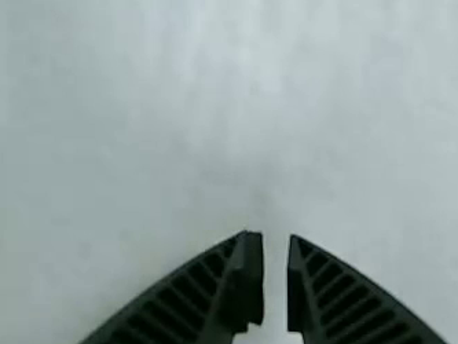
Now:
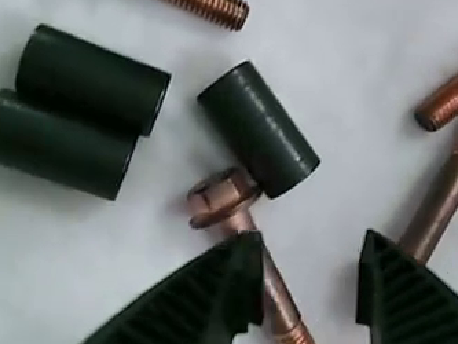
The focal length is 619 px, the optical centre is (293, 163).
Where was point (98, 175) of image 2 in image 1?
out of view
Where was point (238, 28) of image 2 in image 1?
out of view
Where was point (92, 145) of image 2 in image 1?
out of view
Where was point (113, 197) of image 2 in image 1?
out of view
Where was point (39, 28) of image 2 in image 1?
out of view
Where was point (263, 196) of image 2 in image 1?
out of view
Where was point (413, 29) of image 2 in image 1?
out of view
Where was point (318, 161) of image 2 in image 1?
out of view
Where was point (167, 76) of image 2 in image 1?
out of view
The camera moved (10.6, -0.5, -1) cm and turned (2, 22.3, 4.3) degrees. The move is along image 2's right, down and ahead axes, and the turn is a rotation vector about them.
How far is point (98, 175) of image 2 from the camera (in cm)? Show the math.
In image 1: out of view, so can't triangulate
Depth by eye ≈ 15.2 cm
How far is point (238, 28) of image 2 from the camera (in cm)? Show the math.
In image 1: out of view, so can't triangulate
Depth by eye ≈ 17.2 cm
